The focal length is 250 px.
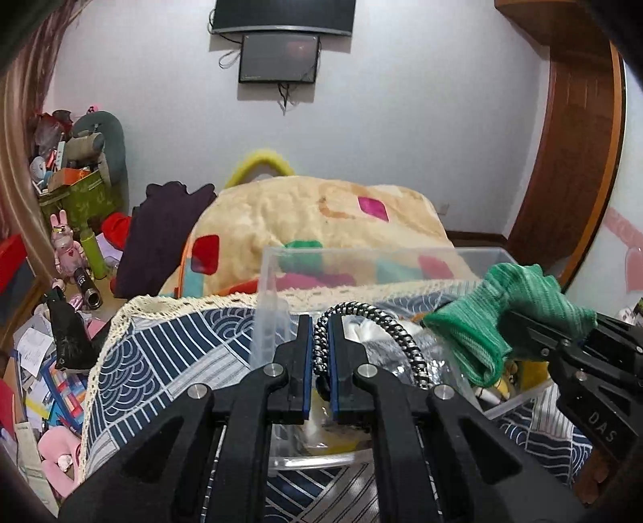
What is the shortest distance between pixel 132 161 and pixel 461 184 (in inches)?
88.17

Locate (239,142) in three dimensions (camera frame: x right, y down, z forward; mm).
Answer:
(-457, -649, 1202)

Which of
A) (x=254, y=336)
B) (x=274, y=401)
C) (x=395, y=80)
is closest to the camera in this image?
(x=274, y=401)

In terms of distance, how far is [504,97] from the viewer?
112.9 cm

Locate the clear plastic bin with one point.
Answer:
(362, 258)

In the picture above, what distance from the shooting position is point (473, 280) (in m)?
0.245

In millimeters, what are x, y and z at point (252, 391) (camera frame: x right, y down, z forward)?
(-21, 40, 66)

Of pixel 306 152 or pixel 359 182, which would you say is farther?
pixel 359 182

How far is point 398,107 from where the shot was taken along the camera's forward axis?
3.904ft

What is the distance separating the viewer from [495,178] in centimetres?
154.3

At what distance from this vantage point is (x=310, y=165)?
53.23 inches

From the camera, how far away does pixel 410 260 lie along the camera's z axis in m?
0.218

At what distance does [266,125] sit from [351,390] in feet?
4.528

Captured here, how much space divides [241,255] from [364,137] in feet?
3.702

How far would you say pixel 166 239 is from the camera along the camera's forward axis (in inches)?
19.82

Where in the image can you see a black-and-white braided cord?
(396, 330)

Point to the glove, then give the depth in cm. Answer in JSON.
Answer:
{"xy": [498, 310], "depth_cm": 12.7}

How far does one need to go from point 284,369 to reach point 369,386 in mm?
28

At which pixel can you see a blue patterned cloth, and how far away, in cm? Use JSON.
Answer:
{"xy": [169, 358], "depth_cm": 17.9}

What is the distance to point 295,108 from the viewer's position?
1142 mm

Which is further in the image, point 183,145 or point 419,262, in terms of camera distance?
point 183,145
